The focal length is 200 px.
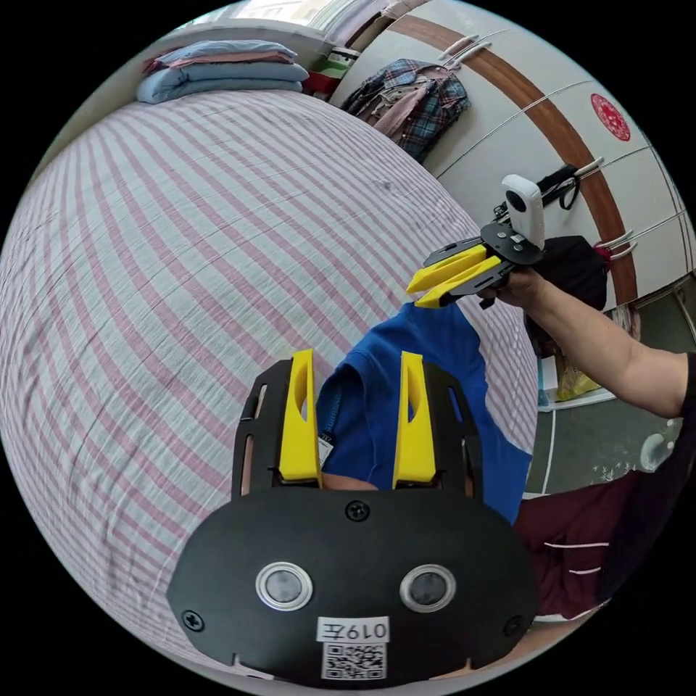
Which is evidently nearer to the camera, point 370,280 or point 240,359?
point 240,359

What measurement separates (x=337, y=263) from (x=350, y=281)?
0.031 metres

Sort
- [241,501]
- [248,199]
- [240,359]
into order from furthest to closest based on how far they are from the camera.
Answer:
[248,199], [240,359], [241,501]

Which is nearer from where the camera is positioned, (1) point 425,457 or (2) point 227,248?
(1) point 425,457

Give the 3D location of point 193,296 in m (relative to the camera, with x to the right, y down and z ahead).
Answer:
(-0.156, -0.056, 0.162)

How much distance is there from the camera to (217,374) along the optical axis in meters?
0.161

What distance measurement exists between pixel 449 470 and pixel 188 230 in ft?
1.030

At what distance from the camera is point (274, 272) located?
0.212 meters

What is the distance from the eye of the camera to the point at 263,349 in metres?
0.191

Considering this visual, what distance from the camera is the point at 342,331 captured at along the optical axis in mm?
239

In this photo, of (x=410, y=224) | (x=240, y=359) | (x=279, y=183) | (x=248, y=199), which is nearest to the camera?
(x=240, y=359)

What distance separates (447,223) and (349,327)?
52.1 cm

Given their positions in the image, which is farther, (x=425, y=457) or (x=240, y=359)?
(x=240, y=359)

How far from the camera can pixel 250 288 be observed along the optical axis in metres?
0.195

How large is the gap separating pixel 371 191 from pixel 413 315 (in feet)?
0.967

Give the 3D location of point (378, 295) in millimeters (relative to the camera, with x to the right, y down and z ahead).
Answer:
(38, -81, 281)

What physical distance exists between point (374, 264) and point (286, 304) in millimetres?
157

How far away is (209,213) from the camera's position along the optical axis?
0.604ft

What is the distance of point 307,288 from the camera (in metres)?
0.230

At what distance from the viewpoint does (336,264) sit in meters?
0.260

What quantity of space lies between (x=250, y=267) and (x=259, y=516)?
0.742 ft

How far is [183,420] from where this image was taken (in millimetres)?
136

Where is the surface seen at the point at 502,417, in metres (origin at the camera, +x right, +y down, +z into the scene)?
(0.412, 0.178, 0.447)
